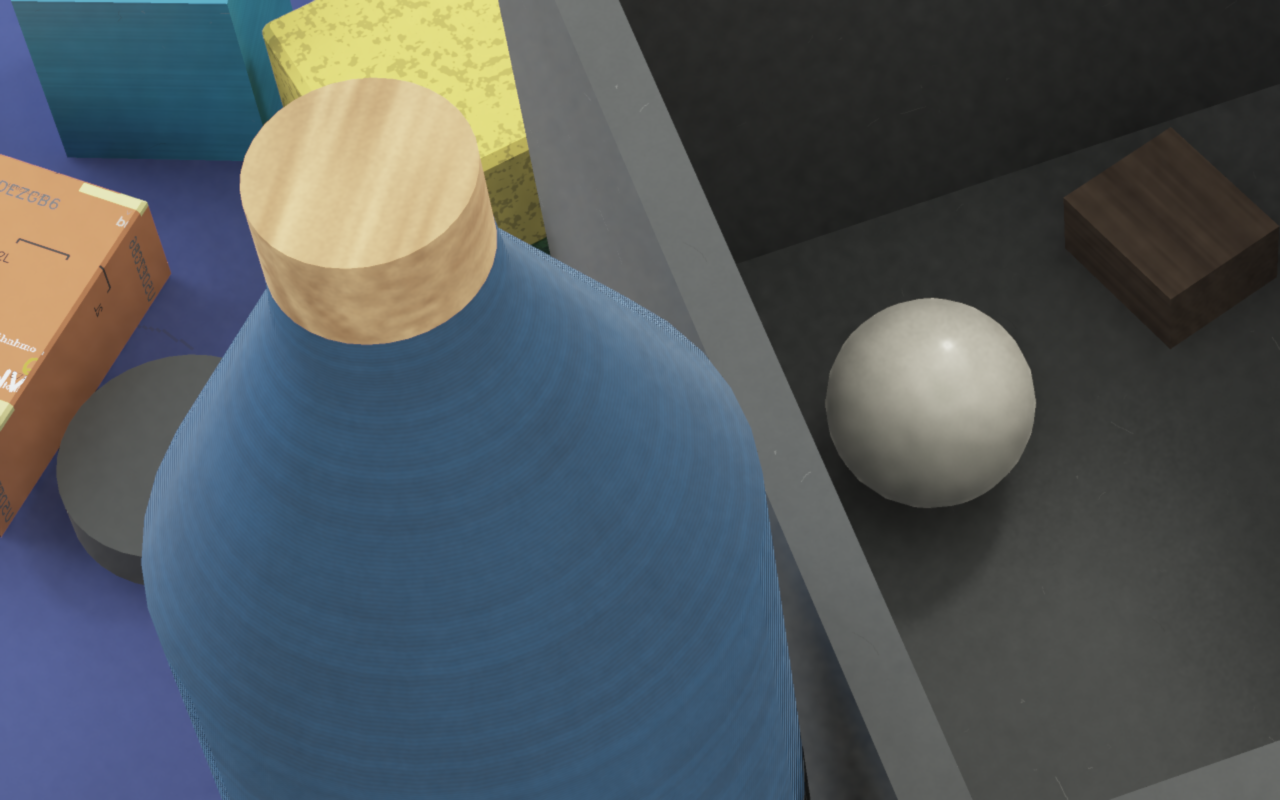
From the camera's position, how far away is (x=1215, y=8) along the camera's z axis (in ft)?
2.77

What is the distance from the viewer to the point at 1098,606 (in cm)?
80.2

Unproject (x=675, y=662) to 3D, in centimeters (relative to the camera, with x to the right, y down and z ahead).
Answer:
(0.5, 3.5, 53.2)

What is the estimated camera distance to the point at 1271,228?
82.9 cm

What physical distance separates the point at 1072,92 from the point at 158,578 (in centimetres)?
35.7

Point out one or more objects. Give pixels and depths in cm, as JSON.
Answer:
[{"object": "ball", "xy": [930, 403], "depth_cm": 78.7}]

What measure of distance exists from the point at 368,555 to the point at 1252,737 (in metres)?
0.31

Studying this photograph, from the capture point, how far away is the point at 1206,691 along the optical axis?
78.8 cm

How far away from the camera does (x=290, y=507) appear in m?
0.51

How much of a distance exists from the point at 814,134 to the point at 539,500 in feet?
1.09

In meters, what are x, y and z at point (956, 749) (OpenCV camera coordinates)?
(0.063, 0.070, 0.786)

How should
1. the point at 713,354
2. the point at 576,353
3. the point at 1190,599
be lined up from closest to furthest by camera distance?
the point at 576,353 < the point at 713,354 < the point at 1190,599

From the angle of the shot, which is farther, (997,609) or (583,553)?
(997,609)

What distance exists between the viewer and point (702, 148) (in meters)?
0.83

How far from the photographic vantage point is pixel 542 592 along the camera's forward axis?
517mm

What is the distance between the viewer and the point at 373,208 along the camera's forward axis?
486mm

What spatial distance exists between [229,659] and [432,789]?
0.03 meters

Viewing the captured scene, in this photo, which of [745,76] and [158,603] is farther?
[745,76]
